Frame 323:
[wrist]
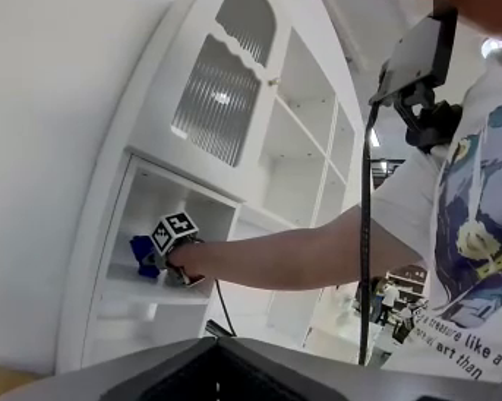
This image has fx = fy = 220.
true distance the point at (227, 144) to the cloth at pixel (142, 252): 13.8 inches.
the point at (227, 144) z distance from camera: 18.7 inches.
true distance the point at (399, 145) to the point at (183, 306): 227.0 inches.
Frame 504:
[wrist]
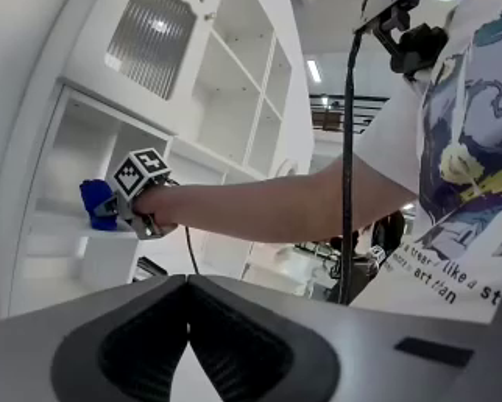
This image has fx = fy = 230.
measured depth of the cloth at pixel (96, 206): 17.0 inches.
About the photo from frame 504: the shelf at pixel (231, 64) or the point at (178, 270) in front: The shelf at pixel (231, 64).
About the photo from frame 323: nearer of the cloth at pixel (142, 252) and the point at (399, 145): The cloth at pixel (142, 252).
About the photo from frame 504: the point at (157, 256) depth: 35.4 inches.
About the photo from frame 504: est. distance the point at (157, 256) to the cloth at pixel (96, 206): 20.2 inches.
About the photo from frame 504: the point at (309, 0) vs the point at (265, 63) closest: The point at (265, 63).
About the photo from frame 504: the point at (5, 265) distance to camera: 10.0 inches.
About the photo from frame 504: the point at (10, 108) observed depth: 11.5 inches.
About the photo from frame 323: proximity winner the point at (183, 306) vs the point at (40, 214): The point at (40, 214).
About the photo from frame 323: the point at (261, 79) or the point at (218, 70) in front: The point at (218, 70).
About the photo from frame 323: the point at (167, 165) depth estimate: 14.9 inches.
